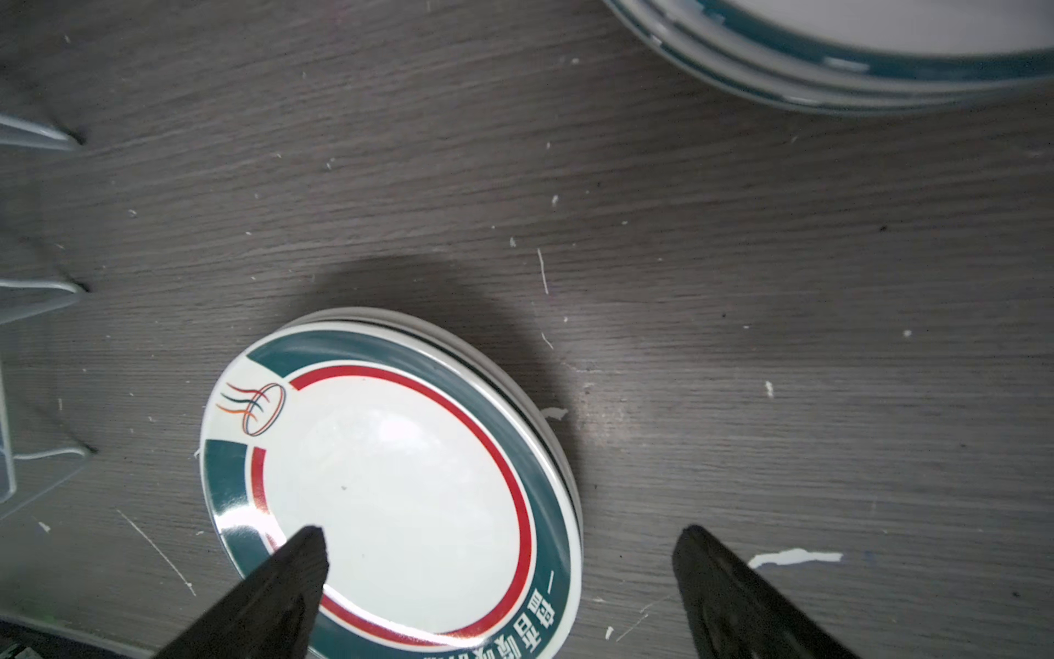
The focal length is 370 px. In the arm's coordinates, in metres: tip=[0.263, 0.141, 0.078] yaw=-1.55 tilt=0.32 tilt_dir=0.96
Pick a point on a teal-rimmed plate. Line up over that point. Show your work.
Teal-rimmed plate: pixel (399, 473)
Going straight down, the gripper lands at: (537, 457)
Offset right in the picture ≈ -0.060 m
Offset up in the picture ≈ -0.021 m
Picture right, in the arm's axes = (cos(yaw), sin(yaw)) = (cos(-1.55), sin(-1.55)) = (0.021, -1.000)
Picture up, in the arm's axes = (-sin(yaw), cos(yaw)) = (1.000, 0.021)
Move = offset right · picture right + offset up · picture up = -0.060 · (0.021, -1.000) + (-0.021) · (1.000, 0.021) = (-0.022, 0.060) m
New position = tip + move = (0.263, 0.141) + (-0.022, 0.060) = (0.241, 0.201) m
Distance to move = √((-0.022)² + 0.060²) = 0.064 m
Already lined up (within 0.02 m)? 0.064 ≥ 0.02, so no
